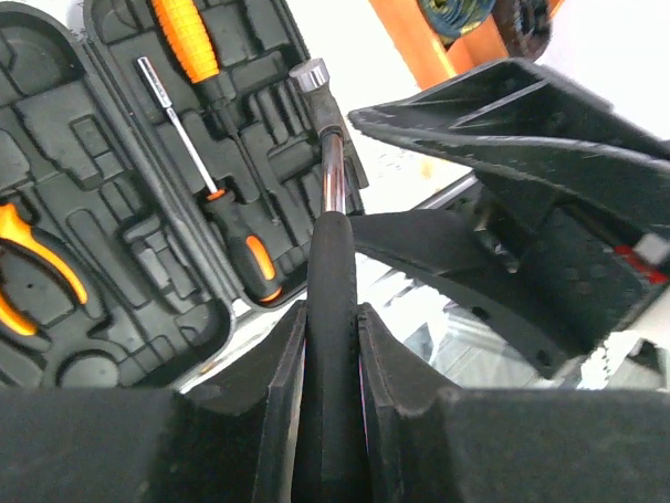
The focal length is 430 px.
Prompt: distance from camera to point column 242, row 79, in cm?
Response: 33.5

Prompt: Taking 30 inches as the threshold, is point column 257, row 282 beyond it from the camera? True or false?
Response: False.

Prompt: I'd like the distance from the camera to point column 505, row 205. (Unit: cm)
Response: 20.4

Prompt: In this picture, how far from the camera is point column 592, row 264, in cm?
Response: 17.0

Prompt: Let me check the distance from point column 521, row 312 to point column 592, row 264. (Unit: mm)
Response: 35

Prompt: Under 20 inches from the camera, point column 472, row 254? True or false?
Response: True.

